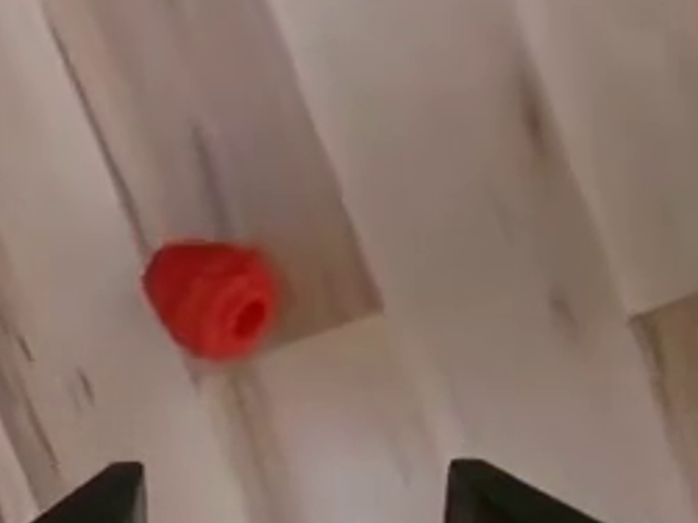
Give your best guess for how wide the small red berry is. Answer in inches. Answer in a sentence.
The width of the small red berry is 1.0in.
